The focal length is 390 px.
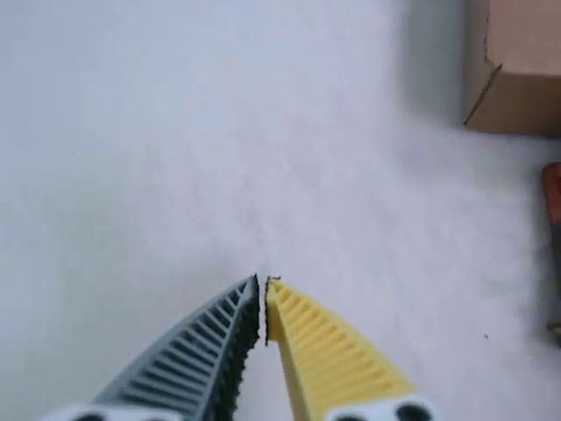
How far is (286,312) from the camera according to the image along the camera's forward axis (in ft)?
0.371

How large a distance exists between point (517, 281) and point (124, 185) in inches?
7.83

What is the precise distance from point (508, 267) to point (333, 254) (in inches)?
3.05

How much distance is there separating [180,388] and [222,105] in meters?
0.176

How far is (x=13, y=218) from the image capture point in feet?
0.714

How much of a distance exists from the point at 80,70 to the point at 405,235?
22.4 centimetres

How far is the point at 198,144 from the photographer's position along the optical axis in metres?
0.221

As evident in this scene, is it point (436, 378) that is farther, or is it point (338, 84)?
point (338, 84)

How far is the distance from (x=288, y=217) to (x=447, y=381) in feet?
0.320

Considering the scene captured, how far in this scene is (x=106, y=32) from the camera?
0.874ft

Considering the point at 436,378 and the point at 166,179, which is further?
the point at 166,179

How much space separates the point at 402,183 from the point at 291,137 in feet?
0.208

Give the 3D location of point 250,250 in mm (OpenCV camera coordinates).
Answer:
(-14, 19, 192)

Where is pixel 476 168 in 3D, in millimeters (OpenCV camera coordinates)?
(97, -20, 195)

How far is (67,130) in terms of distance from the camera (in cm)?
23.7

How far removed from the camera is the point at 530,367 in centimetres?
15.9

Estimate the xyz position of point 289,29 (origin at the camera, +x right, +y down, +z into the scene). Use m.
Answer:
(0.006, -0.112, 0.246)

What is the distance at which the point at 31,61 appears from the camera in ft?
0.871

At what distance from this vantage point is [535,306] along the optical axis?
0.169 metres

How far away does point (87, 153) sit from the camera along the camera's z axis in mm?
229
